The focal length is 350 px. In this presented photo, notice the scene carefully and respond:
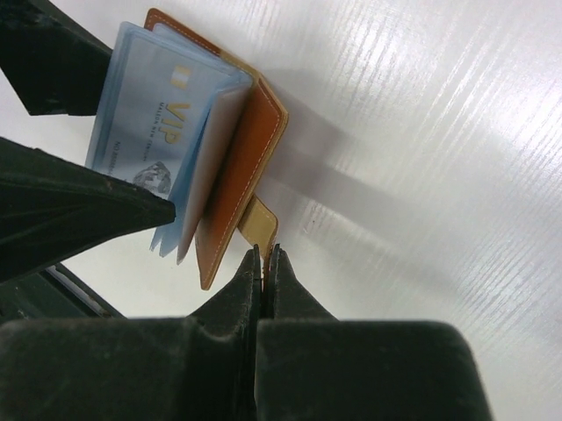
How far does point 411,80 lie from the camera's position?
6.47 inches

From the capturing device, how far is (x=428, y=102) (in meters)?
0.16

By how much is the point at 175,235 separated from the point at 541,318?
18.7 centimetres

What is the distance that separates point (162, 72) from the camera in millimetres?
178

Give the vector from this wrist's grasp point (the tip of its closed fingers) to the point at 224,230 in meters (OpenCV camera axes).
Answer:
(-0.022, -0.011, 0.016)

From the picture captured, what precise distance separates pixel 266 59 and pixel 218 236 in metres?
0.10

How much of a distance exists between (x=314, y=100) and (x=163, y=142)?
0.09 metres

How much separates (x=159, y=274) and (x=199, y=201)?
11.7 cm

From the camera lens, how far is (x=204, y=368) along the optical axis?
0.04 meters

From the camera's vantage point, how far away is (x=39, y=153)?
0.12 meters

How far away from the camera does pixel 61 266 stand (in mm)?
326

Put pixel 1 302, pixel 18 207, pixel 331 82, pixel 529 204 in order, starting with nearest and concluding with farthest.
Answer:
pixel 18 207
pixel 529 204
pixel 331 82
pixel 1 302

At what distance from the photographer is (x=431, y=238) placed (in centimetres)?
17.7

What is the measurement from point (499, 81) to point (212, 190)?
147mm

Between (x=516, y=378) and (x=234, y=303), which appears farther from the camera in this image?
(x=516, y=378)

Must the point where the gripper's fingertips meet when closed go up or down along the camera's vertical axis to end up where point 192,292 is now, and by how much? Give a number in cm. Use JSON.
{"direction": "down", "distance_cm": 4.1}

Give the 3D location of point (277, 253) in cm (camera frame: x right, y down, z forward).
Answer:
(-0.3, 1.6, 13.7)

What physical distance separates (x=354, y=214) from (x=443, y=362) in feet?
0.53

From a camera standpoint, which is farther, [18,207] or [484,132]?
[484,132]

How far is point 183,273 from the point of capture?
25.8 centimetres

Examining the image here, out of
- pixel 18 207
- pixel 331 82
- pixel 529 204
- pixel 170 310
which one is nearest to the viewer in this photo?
pixel 18 207

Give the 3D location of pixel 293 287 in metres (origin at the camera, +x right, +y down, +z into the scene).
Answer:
(0.003, 0.022, 0.100)

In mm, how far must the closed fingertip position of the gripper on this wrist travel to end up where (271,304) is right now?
61

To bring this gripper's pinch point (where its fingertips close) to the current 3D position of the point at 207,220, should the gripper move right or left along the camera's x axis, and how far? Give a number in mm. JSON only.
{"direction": "left", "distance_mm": 36}

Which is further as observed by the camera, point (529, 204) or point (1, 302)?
point (1, 302)

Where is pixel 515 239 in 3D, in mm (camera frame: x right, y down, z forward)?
(109, 13, 161)

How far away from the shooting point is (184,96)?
182 millimetres
